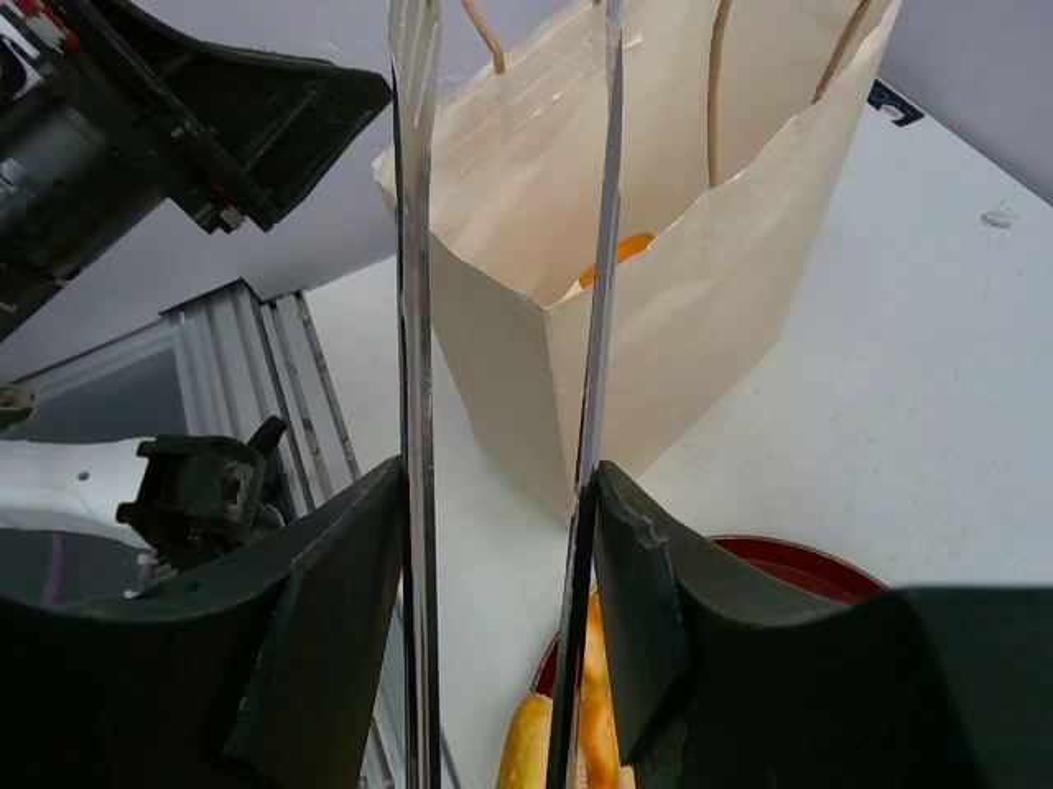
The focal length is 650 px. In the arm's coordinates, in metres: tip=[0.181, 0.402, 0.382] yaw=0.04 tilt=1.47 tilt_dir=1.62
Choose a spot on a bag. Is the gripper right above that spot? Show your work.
Bag: pixel (747, 91)
Spot straight below the gripper: (585, 701)
Offset right in the image ≈ 0.134 m
Offset up in the image ≈ 0.334 m
Image right, in the arm's axes = (cos(yaw), sin(yaw)) = (cos(0.04), sin(0.04)) = (0.999, 0.040)
Image up, in the arm's axes = (-sin(yaw), cos(yaw)) = (-0.040, 0.999)
Move = offset right × image right + offset up × image up = 0.134 × (0.999, 0.040) + 0.334 × (-0.040, 0.999) = (0.121, 0.339) m
New position = tip + move = (0.181, 0.402) + (0.121, 0.339) = (0.302, 0.741) m
Distance to move = √(0.121² + 0.339²) = 0.360 m
Lined up (within 0.02 m)? 0.360 ≥ 0.02, so no
